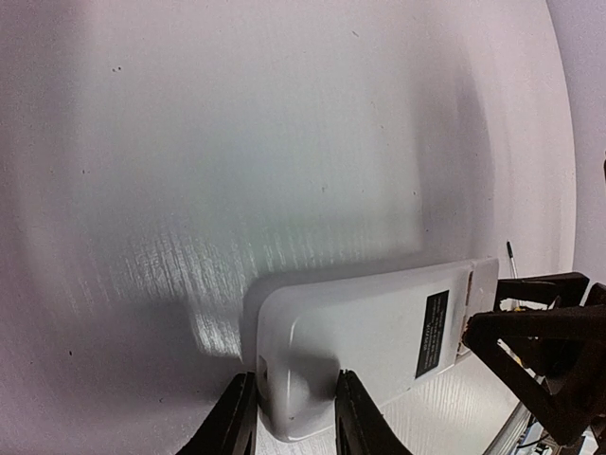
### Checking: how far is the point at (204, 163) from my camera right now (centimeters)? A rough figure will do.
8 centimeters

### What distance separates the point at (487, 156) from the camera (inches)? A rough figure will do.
7 inches

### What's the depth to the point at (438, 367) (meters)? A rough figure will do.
0.13 meters

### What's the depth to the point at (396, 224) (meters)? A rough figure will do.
0.13 meters

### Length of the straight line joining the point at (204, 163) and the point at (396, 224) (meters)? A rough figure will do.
0.08 meters

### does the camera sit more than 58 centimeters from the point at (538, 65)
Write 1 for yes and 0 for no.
0

